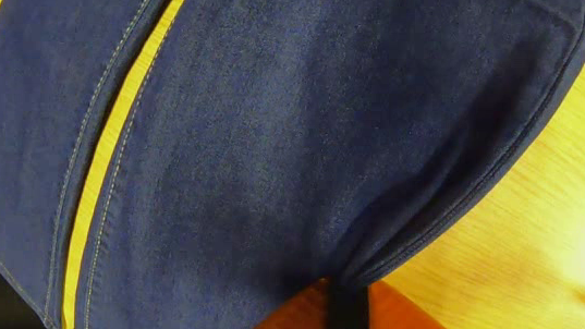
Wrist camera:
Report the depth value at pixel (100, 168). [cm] I'd estimate 15.4 cm.
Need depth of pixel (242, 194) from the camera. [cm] That's 12.8 cm.
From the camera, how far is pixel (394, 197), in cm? About 11.3 cm.
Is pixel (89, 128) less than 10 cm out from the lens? no
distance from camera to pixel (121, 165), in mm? That's 146 mm.
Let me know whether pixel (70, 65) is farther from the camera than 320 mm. no
